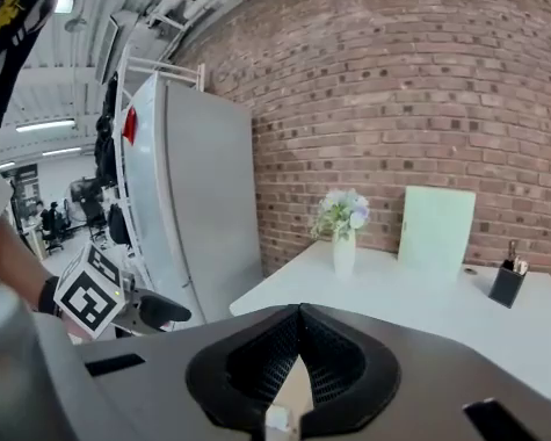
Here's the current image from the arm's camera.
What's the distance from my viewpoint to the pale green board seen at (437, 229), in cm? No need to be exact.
46cm
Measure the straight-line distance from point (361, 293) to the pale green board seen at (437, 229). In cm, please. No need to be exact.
36cm
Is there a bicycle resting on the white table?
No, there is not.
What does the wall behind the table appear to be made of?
Reddish-brown brick
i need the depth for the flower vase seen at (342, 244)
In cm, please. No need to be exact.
56cm
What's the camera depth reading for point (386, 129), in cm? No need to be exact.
59cm
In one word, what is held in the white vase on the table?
Flowers
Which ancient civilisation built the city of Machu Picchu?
The Inca civilisation
